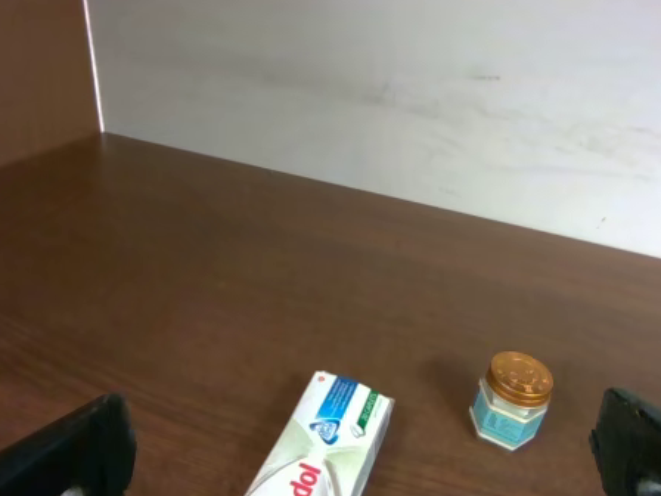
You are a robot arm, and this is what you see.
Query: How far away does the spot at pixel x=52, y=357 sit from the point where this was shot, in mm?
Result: 334
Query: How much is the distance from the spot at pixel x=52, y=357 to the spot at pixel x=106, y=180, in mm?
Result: 301
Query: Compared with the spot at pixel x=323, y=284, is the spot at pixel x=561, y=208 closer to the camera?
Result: No
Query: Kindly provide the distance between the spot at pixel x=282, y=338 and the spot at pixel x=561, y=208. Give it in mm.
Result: 404
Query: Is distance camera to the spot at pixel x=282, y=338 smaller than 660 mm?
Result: Yes
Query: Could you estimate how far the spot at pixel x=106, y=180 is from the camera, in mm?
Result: 582
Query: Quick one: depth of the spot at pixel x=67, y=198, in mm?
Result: 534
